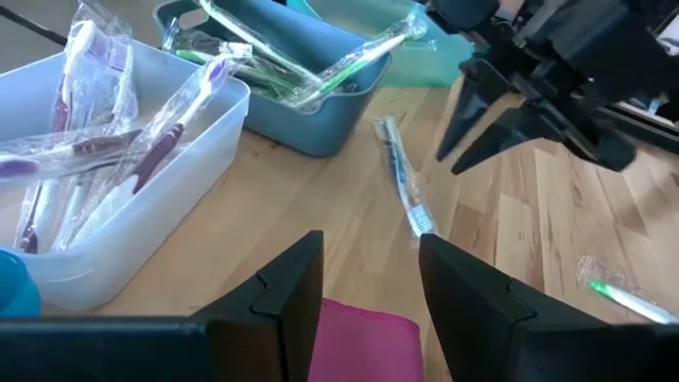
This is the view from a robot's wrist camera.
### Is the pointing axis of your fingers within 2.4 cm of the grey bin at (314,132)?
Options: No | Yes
No

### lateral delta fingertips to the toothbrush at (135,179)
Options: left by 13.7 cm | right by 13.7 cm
left by 13.7 cm

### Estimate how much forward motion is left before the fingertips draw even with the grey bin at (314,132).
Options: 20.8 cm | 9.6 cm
20.8 cm

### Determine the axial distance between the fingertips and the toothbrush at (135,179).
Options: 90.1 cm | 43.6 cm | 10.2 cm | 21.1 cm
10.2 cm

